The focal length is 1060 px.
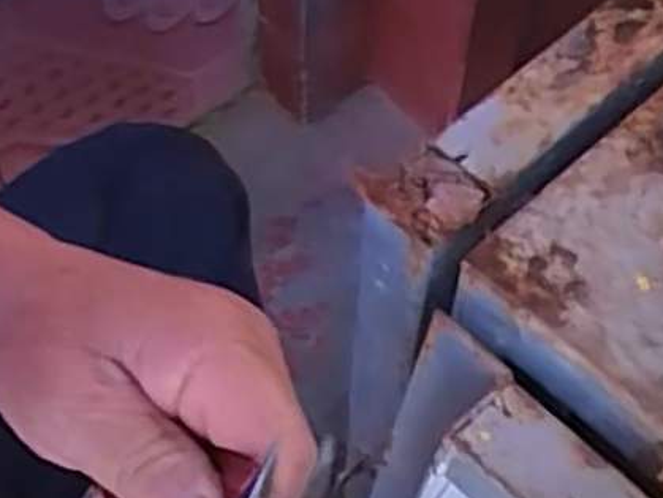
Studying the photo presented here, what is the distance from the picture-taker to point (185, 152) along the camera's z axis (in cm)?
62.2

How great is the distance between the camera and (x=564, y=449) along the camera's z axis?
373 mm

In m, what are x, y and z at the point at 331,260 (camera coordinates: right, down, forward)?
(0.000, 0.011, 1.068)

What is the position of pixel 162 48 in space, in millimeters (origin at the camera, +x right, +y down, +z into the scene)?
(-166, -196, 1044)

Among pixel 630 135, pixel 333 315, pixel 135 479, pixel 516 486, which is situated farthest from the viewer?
pixel 333 315

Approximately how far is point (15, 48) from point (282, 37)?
267 millimetres

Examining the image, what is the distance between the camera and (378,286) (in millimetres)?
467

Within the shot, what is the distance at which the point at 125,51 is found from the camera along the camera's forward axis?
101.4 cm

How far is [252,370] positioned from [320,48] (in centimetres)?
84.8

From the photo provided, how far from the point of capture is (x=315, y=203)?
1.10 m

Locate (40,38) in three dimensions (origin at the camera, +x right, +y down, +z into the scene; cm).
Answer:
(-25.5, -18.4, 93.1)

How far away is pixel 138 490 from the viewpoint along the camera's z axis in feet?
0.89

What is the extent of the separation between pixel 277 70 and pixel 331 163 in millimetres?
111

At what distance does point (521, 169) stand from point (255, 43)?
73.4 cm

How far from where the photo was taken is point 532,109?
457 mm

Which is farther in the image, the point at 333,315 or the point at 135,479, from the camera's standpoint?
the point at 333,315

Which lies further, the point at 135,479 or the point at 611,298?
the point at 611,298

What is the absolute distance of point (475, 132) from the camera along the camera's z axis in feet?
1.48

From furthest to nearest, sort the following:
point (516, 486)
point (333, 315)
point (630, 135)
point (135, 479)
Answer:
point (333, 315) → point (630, 135) → point (516, 486) → point (135, 479)

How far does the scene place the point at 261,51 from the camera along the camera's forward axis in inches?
43.65

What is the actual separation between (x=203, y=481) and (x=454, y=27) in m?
0.87

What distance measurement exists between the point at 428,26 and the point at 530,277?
723mm

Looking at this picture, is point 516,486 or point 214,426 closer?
point 214,426
